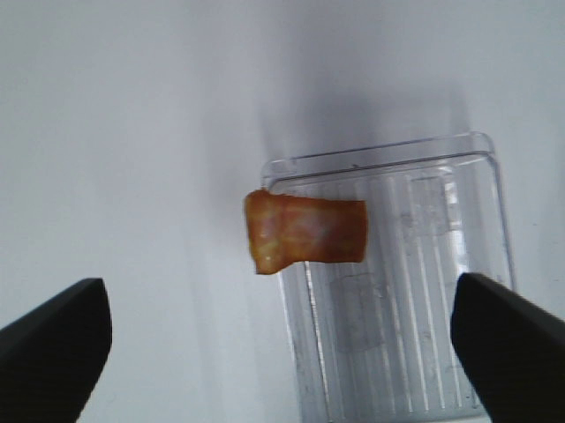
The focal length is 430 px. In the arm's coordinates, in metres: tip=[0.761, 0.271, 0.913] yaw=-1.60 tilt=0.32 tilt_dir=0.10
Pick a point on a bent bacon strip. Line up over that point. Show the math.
Bent bacon strip: pixel (291, 229)
Going straight down, the gripper lands at: (286, 232)
Gap right in the picture ≈ 0.003 m
Gap up in the picture ≈ -0.001 m
Picture right, in the arm's axes = (cos(yaw), sin(yaw)) = (cos(-1.60), sin(-1.60)) = (-0.029, -1.000)
Picture up, in the arm's axes = (-sin(yaw), cos(yaw)) = (1.000, -0.029)
Move = gap right × picture right + gap up × picture up = 0.003 × (-0.029, -1.000) + (-0.001) × (1.000, -0.029) = (-0.001, -0.003) m
Goal = tip + move = (0.761, 0.271) + (-0.001, -0.003) = (0.760, 0.268) m
Length of the move = √((-0.001)² + (-0.003)²) = 0.003 m
Lined up before moving (within 0.02 m)? 0.003 < 0.02, so yes
